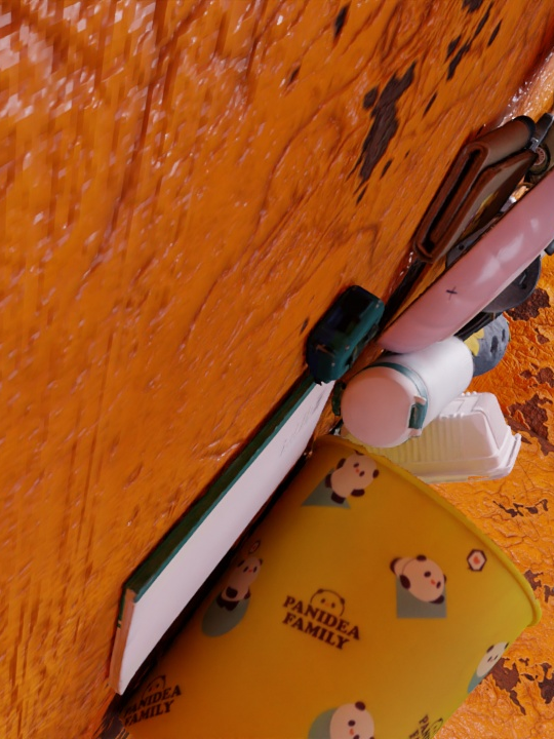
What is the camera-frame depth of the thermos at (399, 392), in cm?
77.0
